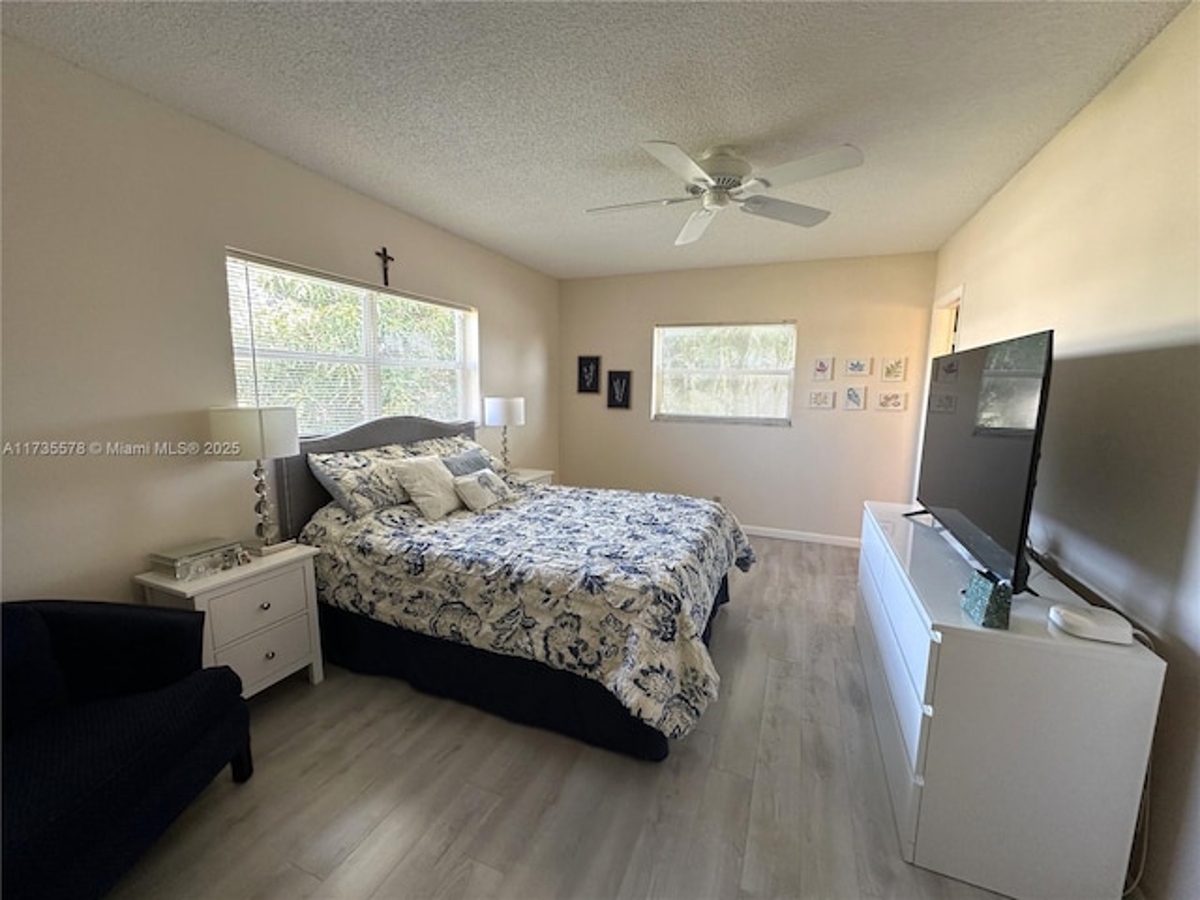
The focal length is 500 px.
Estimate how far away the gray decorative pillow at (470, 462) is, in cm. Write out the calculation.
Edges: (446, 466), (490, 456)
True span ≈ 30.4 cm
Span in pixels = √((490 - 446)² + (466 - 456)²) = 45 px
Depth = focal length × true span / span in pixels = 500 × 30.4 / 45 = 337.8 cm
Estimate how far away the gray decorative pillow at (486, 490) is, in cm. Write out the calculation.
Edges: (458, 497), (507, 483)
True span ≈ 31.5 cm
Span in pixels = √((507 - 458)² + (497 - 483)²) = 51 px
Depth = focal length × true span / span in pixels = 500 × 31.5 / 51 = 308.8 cm
